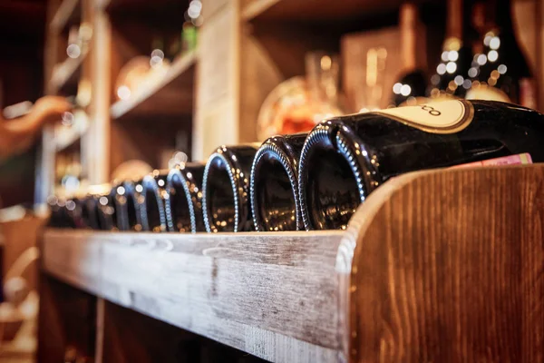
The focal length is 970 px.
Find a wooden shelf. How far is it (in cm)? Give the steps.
Position in the image: (212, 281)
Edges: (43, 254), (335, 303)
Size in the image = √((335 − 43)² + (303 − 254)²) = 296 px
Actual size ≈ 45.0 cm
Depth = focal length × actual size ÷ size in the image = 970 × 45.0 ÷ 296 = 147.5 cm
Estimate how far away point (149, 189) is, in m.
1.850
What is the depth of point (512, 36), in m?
2.022
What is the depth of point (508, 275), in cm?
126.6
